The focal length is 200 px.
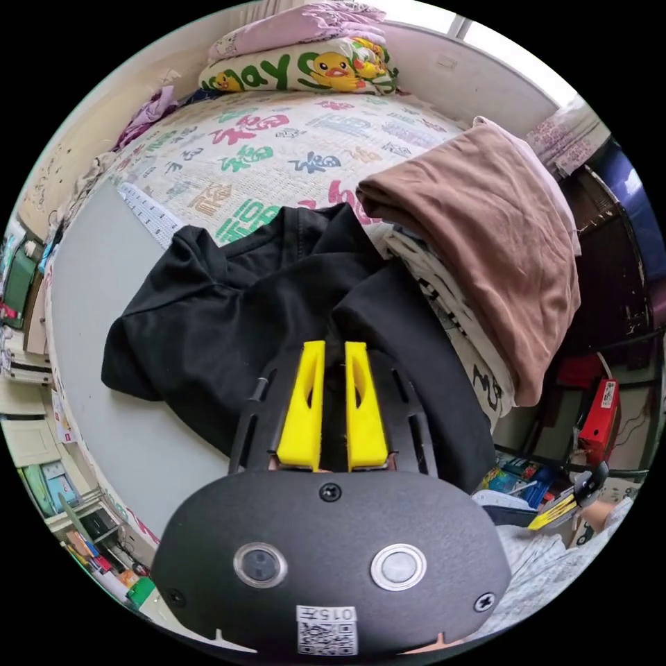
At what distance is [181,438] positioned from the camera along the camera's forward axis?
169 millimetres

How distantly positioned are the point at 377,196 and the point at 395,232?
0.153 feet

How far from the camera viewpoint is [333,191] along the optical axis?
245 millimetres

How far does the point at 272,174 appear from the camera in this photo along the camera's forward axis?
0.801 feet

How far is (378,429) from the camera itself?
0.070 meters

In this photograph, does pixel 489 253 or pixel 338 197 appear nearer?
pixel 489 253

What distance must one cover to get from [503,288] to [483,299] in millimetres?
38

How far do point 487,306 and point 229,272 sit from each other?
291 millimetres

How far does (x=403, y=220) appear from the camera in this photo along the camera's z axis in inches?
6.87

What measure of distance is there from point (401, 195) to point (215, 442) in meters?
0.315

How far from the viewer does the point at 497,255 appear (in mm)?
150

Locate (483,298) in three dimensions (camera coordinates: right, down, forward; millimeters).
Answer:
(150, -41, 160)

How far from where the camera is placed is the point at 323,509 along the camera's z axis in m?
0.041

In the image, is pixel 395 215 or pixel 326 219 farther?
pixel 326 219

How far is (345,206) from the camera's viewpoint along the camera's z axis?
0.711 feet

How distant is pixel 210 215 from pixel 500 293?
0.401m

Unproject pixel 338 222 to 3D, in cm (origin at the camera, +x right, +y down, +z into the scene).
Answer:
(0.5, -14.1, 21.0)

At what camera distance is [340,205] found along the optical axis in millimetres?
228

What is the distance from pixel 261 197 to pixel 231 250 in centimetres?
10.6

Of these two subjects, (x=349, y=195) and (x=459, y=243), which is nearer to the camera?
(x=459, y=243)

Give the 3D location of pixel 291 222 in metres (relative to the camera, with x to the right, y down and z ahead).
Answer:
(-0.054, -0.146, 0.215)
